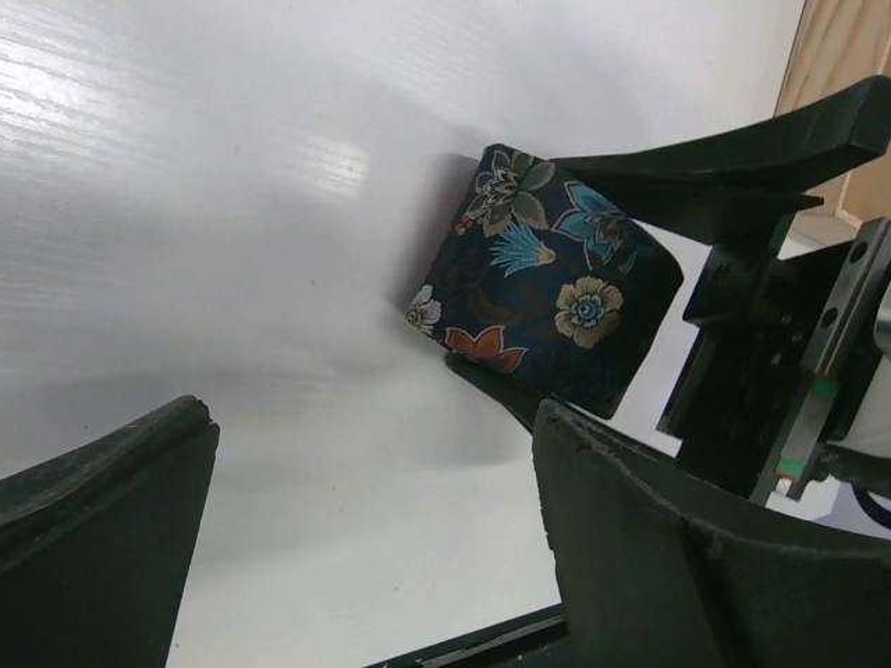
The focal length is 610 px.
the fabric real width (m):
0.084
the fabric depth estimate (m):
0.201
